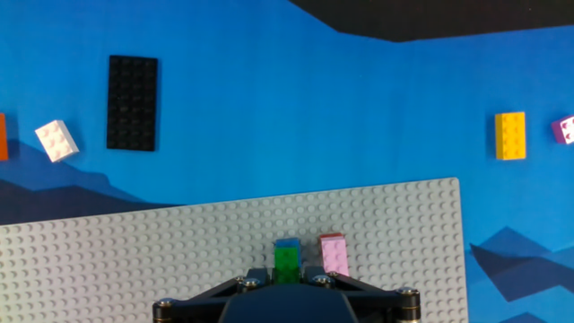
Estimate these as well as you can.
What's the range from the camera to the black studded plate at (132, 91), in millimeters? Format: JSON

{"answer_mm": 282}

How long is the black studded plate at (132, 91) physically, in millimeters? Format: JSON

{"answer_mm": 64}

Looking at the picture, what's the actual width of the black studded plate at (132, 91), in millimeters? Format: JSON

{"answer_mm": 32}

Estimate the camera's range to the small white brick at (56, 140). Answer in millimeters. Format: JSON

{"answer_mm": 275}

